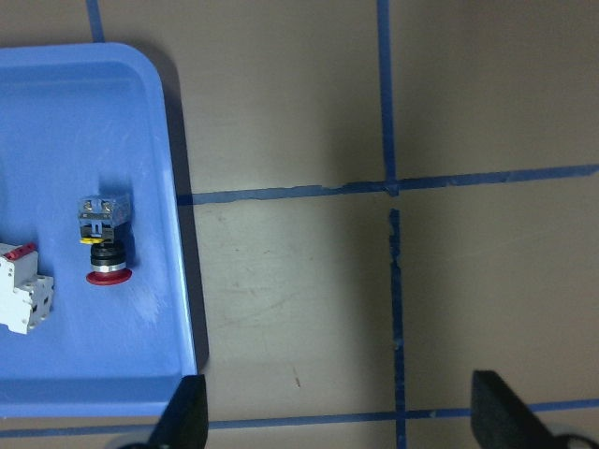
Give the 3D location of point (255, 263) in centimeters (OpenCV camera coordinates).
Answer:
(-5.1, 3.7, 43.3)

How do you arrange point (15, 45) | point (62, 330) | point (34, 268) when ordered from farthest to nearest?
1. point (62, 330)
2. point (34, 268)
3. point (15, 45)

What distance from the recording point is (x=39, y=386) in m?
0.437

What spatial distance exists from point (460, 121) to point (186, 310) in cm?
30.0

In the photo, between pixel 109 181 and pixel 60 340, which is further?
pixel 60 340

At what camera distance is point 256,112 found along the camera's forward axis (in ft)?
1.259

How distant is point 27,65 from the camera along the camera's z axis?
13.96 inches

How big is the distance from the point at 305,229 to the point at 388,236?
80 mm

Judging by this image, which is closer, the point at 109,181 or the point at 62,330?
the point at 109,181

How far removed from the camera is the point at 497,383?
120 mm

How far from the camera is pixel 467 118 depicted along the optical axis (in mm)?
382

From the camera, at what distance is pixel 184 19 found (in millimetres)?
359

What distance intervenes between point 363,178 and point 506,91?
142 mm

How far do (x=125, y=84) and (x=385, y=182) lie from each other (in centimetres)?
24.1

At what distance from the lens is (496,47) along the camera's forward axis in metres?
0.362

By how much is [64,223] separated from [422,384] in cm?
40.5

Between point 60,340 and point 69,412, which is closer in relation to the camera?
point 69,412

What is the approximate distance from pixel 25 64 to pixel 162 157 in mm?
131

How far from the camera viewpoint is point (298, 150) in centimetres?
39.5

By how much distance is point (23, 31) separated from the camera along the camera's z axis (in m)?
0.365

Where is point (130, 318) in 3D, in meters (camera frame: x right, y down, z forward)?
(-0.179, 0.095, 0.446)

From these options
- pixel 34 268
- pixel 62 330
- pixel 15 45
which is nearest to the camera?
pixel 15 45

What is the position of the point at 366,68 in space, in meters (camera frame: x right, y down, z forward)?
(0.051, -0.133, 0.370)
